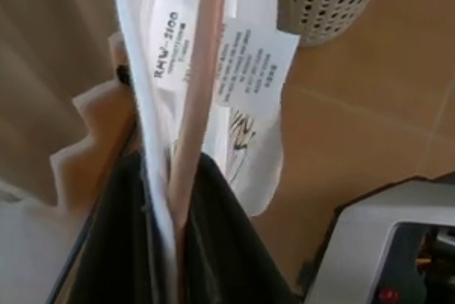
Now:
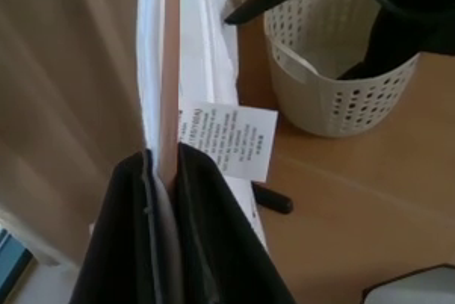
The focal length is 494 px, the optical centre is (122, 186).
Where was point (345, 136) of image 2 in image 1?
[311, 46]
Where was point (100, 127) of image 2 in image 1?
[52, 49]
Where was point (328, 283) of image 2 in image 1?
[297, 200]
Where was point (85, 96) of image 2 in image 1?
[33, 14]
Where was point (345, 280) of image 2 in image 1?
[313, 196]
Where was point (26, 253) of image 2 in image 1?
out of view
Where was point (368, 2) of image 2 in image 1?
out of view
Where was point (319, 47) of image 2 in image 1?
out of view
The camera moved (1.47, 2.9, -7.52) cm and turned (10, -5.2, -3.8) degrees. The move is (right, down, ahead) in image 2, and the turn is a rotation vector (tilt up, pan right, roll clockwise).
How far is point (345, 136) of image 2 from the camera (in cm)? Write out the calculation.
Match in image 1: (311, 46)
Lens distortion: small
Corrected for the turn = (311, 46) rotated by (-10, 5.2, 3.8) degrees = (364, 146)
Parallax in x = 364 - 345 = 19 px
Pixels from centre = 364 - 122 = 242 px
Depth = (focal length * move right - pixels from centre * move ahead) / parallax = (494 * 1.47 - 242 * (-7.52)) / 19 = (726.18 - (-1819.84)) / 19 = 2546.02 / 19 = 134.0 cm
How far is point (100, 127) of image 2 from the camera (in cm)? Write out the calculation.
Match in image 1: (52, 49)
Lens distortion: small
Corrected for the turn = (52, 49) rotated by (-10, 5.2, 3.8) degrees = (105, 136)
Parallax in y = 136 - 127 = 9 px, too small to triangulate
Estimated depth ~ 117.7 cm
